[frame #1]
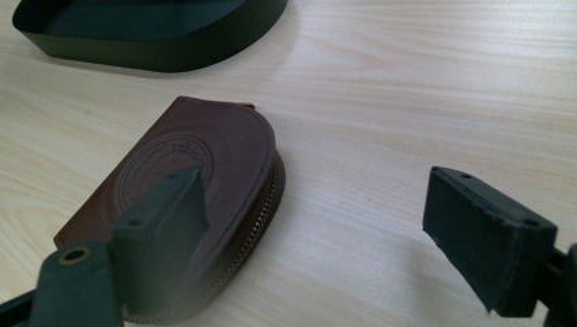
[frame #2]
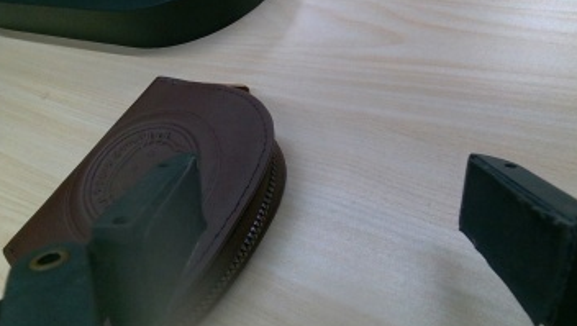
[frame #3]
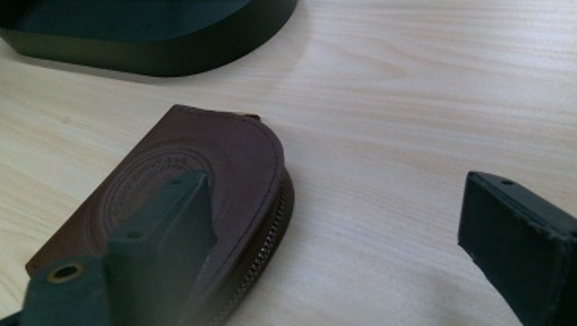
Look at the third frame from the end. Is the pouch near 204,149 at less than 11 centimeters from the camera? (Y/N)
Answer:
N
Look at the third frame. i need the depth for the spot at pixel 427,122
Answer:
~16.7 centimeters
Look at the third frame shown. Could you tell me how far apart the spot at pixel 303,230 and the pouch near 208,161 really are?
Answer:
~5.2 centimeters
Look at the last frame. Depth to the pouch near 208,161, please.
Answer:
~15.2 centimeters
